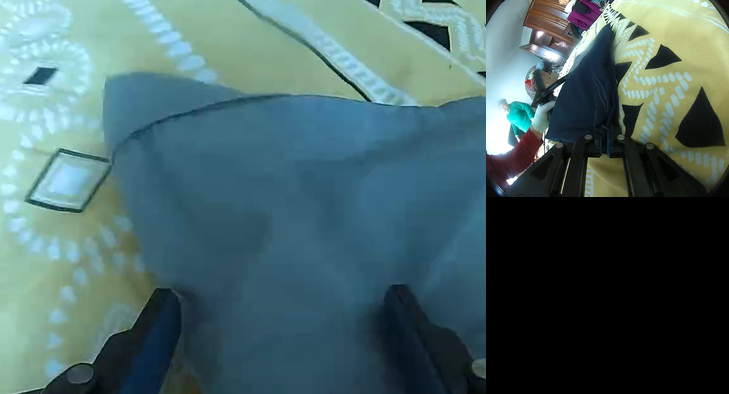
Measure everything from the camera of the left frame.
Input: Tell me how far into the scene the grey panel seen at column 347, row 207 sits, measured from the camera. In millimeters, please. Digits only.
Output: 134
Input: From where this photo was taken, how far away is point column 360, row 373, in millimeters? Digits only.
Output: 97
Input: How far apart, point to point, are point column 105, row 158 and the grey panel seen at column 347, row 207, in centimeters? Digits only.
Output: 12.3
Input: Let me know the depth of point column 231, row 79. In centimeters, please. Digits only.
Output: 22.8
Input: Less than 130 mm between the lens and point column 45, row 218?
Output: Nope.
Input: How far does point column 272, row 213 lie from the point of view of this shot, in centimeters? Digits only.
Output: 13.3
